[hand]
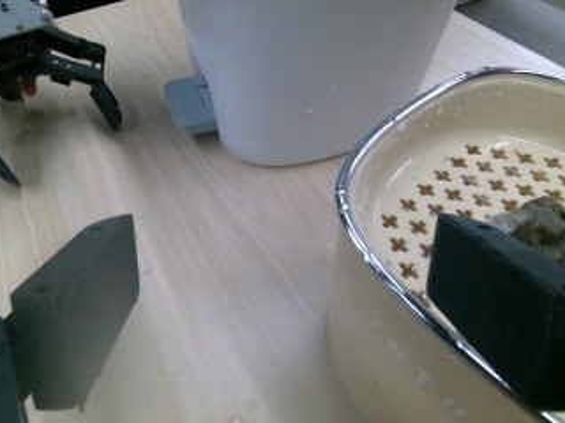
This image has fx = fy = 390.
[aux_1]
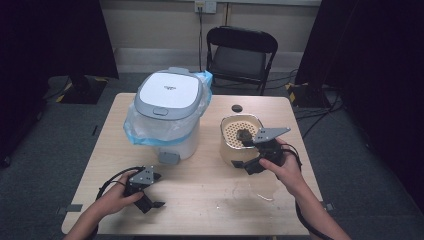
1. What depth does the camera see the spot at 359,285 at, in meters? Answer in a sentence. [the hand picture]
The spot at 359,285 sits about 0.137m away.
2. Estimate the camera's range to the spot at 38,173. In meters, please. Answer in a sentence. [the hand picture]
The depth is 0.307m.
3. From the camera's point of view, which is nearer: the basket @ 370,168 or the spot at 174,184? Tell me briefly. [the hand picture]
Should be the basket @ 370,168.
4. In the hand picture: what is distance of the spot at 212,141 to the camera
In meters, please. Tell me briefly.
Looks like 0.336m.
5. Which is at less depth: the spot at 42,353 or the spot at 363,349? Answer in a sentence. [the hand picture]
The nearer one is the spot at 42,353.
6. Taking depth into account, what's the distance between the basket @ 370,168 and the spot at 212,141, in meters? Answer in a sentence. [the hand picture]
I get 0.211m.
